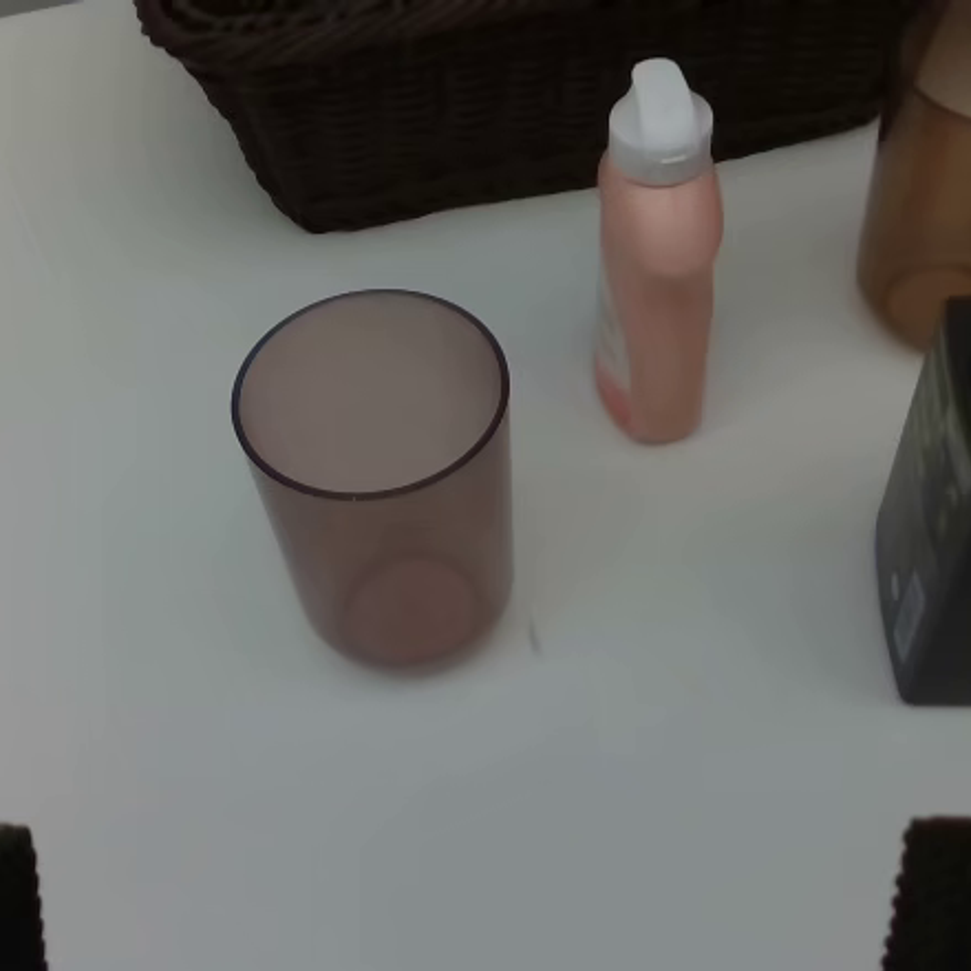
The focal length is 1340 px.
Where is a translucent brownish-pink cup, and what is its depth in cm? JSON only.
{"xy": [371, 396], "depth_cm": 38.2}
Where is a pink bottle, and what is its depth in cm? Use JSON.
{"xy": [663, 204], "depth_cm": 37.5}
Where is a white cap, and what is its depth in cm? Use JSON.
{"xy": [663, 122], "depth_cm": 36.4}
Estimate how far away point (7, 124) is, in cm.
56.8
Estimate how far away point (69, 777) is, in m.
0.40
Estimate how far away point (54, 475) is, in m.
0.46
